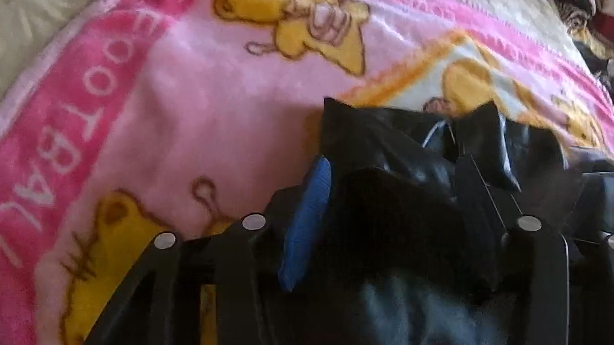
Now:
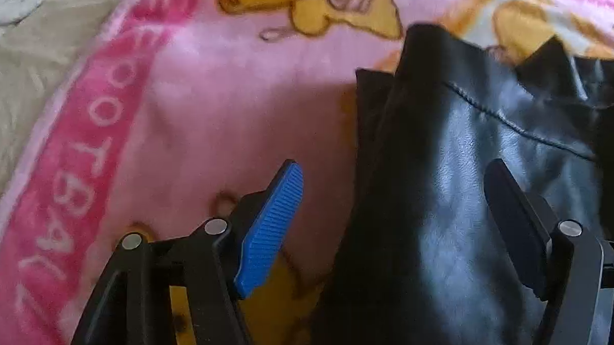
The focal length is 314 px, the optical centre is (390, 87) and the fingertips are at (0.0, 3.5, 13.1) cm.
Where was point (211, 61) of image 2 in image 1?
[201, 60]
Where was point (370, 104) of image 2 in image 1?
[332, 130]
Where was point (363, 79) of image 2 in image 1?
[328, 106]
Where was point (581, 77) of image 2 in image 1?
[506, 138]
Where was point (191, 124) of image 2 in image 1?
[181, 114]
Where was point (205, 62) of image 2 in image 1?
[196, 60]
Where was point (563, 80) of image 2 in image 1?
[489, 139]
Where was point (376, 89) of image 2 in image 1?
[339, 119]
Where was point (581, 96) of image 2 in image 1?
[503, 155]
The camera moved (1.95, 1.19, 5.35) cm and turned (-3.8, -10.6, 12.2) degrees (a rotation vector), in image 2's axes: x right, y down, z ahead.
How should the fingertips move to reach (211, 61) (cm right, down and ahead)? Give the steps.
Match in image 1: (201, 60)
Lens distortion: too large to triangulate
Estimated depth ≈ 23.1 cm
Right of the camera ≈ -15.1 cm
Down from the camera ≈ -2.2 cm
From the fingertips = (right, down, depth) - fingertips = (-15.1, -2.2, 23.1) - (0.0, 3.5, 13.1) = (-15.1, -5.7, 10.0) cm
Would closing now pinch that exact spot? no
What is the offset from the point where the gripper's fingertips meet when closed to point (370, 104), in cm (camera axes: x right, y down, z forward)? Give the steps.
Match in image 1: (332, 130)
Lens distortion: small
Without the rotation = (332, 130) rotated by (3.8, 10.6, -12.2) degrees = (398, 114)
Parallax in x = 398 - 370 = 28 px
Pixels from centre = 398 - 390 = 8 px
Depth = (focal length × move right - pixels from centre × move ahead) / parallax = (314 × 1.95 - 8 × 5.35) / 28 = (612.3 - 42.8) / 28 = 569.5 / 28 = 20.3 cm
Right of the camera = (x - centre x) × depth / focal length = (370 - 390) × 20.3 / 314 = -1.3 cm
Down from the camera = (y - centre y) × depth / focal length = (104 - 87) × 20.3 / 314 = 1.1 cm
From the fingertips = (right, down, depth) - fingertips = (-1.3, 1.1, 20.3) - (0.0, 3.5, 13.1) = (-1.3, -2.4, 7.2) cm
Would closing now pinch that exact spot? no
